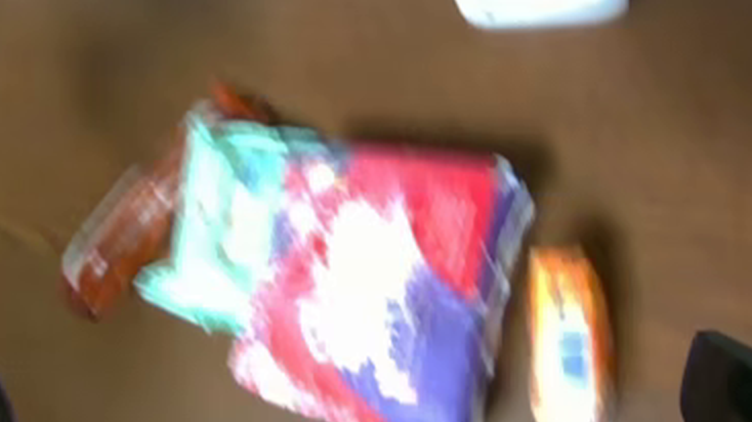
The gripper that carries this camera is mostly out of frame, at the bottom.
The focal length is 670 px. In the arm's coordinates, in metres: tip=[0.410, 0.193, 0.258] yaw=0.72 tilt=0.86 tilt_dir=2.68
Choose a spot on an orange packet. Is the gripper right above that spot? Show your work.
Orange packet: pixel (568, 304)
Where the gripper would land: (534, 410)
Gap right in the picture ≈ 0.018 m
Gap up in the picture ≈ 0.042 m
Picture right, in the arm's axes = (cos(yaw), sin(yaw)) = (cos(0.72), sin(0.72)) = (0.752, 0.659)
Picture up, in the arm's axes = (-sin(yaw), cos(yaw)) = (-0.659, 0.752)
Move = gap right · picture right + gap up · picture up = 0.018 · (0.752, 0.659) + 0.042 · (-0.659, 0.752) = (-0.014, 0.043) m
Goal = tip + move = (0.410, 0.193) + (-0.014, 0.043) = (0.396, 0.236) m
Length of the move = √((-0.014)² + 0.043²) = 0.045 m
Lined up (within 0.02 m)? 0.045 ≥ 0.02, so no
